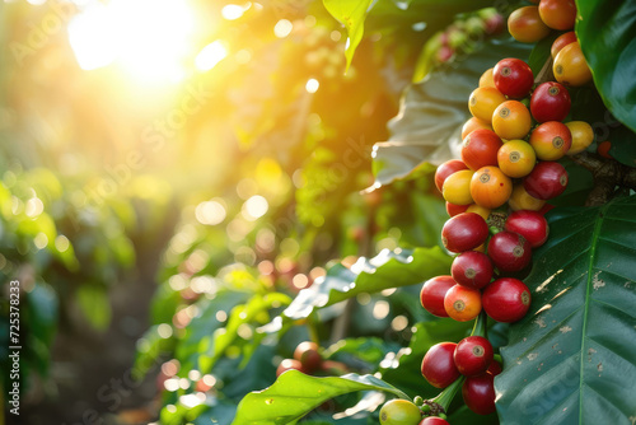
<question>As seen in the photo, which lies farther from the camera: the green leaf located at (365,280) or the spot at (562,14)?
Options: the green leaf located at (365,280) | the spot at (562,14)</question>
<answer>the green leaf located at (365,280)</answer>
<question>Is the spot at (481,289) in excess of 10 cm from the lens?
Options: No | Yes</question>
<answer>Yes</answer>
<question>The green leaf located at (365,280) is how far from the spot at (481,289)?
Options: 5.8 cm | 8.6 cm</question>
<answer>5.8 cm</answer>
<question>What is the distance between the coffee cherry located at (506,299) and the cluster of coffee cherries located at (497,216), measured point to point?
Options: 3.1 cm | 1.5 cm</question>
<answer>3.1 cm</answer>
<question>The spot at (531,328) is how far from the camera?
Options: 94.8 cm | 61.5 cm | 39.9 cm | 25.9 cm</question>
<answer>25.9 cm</answer>
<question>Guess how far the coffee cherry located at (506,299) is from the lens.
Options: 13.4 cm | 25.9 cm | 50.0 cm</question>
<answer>25.9 cm</answer>
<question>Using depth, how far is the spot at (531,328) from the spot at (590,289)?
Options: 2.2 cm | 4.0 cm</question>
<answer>2.2 cm</answer>
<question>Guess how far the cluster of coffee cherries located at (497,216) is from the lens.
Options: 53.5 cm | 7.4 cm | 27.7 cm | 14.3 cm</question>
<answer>27.7 cm</answer>
